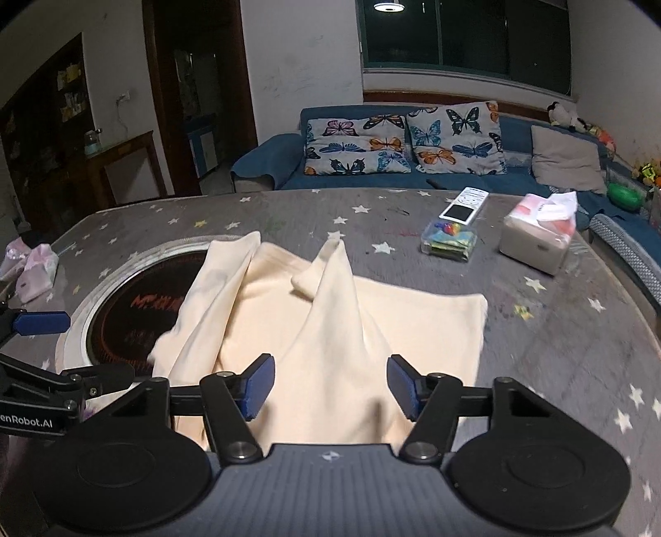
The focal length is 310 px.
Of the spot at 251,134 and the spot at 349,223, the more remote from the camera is the spot at 251,134.
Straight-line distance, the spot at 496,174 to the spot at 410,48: one hundred forty-five centimetres.
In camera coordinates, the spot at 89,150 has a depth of one hundred eighty-eight centimetres.
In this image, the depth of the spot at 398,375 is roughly eleven centimetres.
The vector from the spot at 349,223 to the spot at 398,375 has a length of thirty-five centimetres.
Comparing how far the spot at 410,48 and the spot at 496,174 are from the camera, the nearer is the spot at 496,174.
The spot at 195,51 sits two hundred seventy-five centimetres from the camera.
